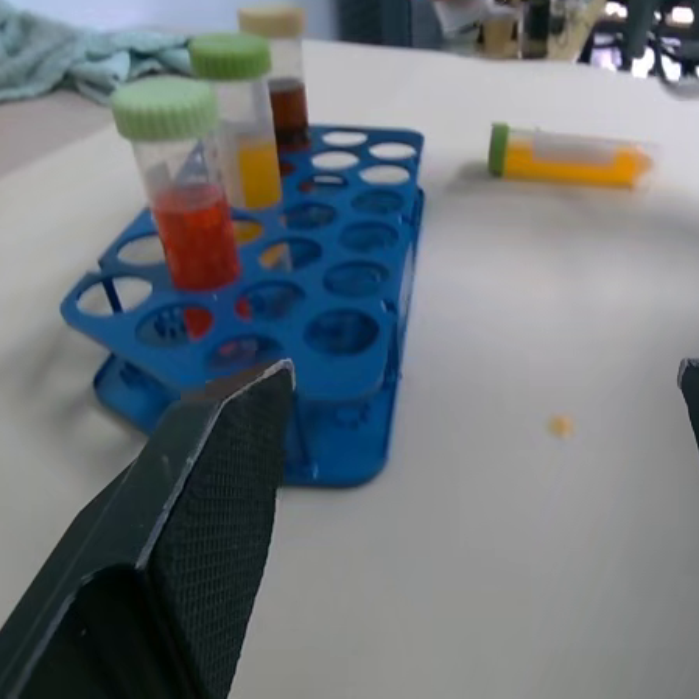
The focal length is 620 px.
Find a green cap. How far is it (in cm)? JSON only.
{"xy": [161, 108], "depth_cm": 20.0}
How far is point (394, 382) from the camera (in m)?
0.261
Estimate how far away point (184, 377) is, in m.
0.206
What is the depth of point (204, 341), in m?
0.221
